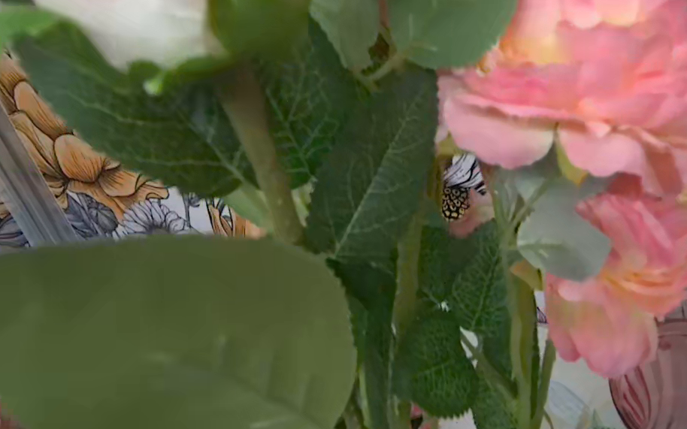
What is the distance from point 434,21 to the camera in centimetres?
10.8

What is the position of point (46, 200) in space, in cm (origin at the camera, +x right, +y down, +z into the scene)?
(-41.8, -2.3, 87.0)

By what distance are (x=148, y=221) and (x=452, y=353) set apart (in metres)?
0.72

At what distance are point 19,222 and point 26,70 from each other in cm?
87.4

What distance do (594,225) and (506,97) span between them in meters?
0.04

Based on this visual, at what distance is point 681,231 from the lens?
10.8 centimetres

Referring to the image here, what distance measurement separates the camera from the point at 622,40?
0.09 meters

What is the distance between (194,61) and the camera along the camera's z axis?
0.258ft

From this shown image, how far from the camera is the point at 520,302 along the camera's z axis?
14.1cm

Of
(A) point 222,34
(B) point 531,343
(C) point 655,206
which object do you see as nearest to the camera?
(A) point 222,34

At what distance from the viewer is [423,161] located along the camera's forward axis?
11.6cm

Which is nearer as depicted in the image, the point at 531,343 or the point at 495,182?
the point at 495,182

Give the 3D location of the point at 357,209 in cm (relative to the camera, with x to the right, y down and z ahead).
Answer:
(0.4, -0.1, 11.6)

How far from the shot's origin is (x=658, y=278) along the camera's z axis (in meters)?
0.11

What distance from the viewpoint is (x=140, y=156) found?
0.333 ft

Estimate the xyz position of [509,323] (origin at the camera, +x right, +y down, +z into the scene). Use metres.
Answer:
(0.051, 0.031, 0.148)

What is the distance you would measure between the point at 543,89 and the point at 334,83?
0.05 m

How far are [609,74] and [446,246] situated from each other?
0.08 metres

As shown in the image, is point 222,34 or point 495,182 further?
point 495,182

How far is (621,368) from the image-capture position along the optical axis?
0.12m

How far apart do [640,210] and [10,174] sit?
0.90m

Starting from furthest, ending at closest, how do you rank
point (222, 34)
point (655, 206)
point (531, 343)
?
1. point (531, 343)
2. point (655, 206)
3. point (222, 34)
